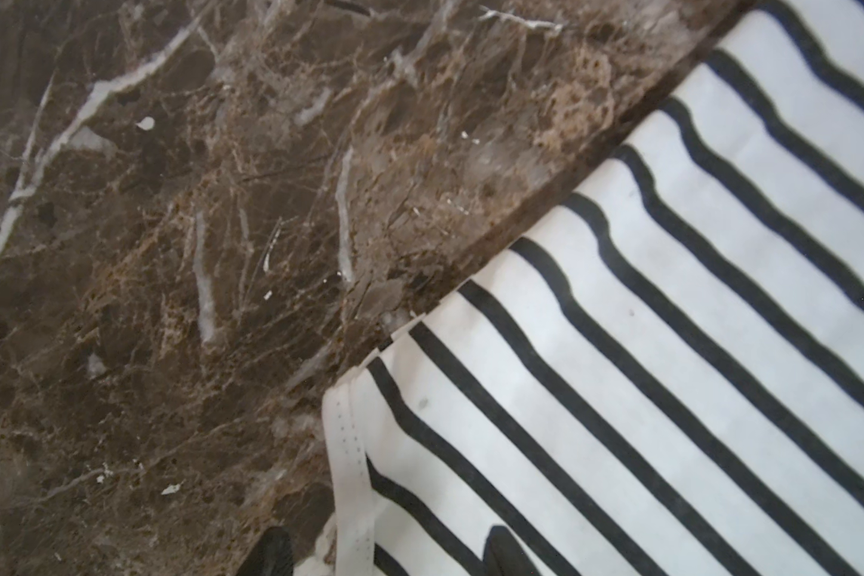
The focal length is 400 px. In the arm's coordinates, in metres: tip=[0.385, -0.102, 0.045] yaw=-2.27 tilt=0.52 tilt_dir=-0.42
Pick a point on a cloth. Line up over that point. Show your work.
Cloth: pixel (676, 393)
Where the gripper would land: (402, 494)
Error right in the picture ≈ 0.079 m
Error up in the picture ≈ 0.031 m
Picture right, in the arm's axes = (cos(yaw), sin(yaw)) = (cos(-2.27), sin(-2.27)) = (-0.644, -0.765)
Picture up, in the arm's axes = (-sin(yaw), cos(yaw)) = (0.765, -0.644)
Move = error right * picture right + error up * picture up = 0.079 * (-0.644, -0.765) + 0.031 * (0.765, -0.644) = (-0.027, -0.080) m
Goal = tip + move = (0.385, -0.102) + (-0.027, -0.080) = (0.358, -0.182) m
Distance to move = sqrt((-0.027)^2 + (-0.080)^2) = 0.084 m
Already lined up (within 0.02 m)? 0.084 >= 0.02, so no
